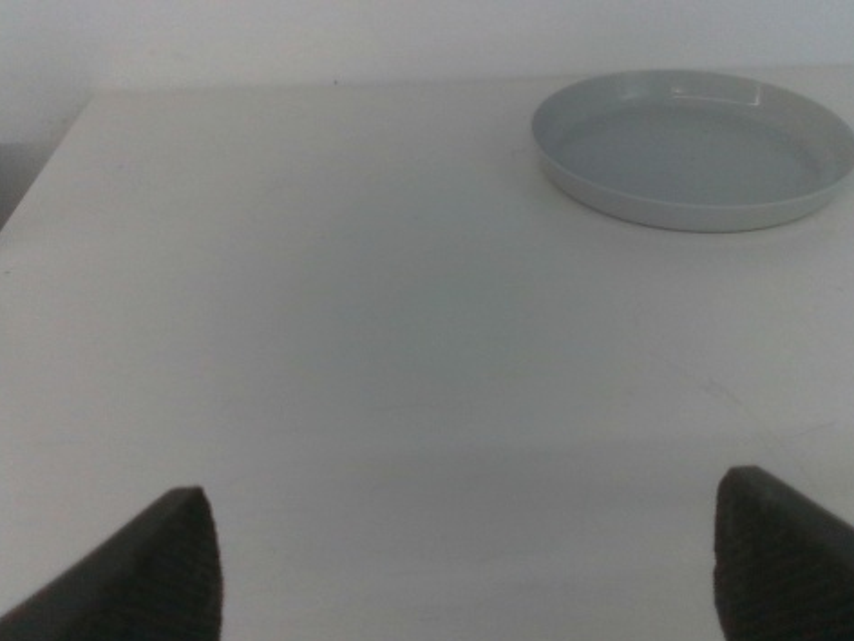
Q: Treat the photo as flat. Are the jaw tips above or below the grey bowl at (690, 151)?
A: below
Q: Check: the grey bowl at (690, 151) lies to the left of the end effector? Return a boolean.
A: false
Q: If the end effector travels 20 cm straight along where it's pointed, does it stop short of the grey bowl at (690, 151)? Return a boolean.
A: true
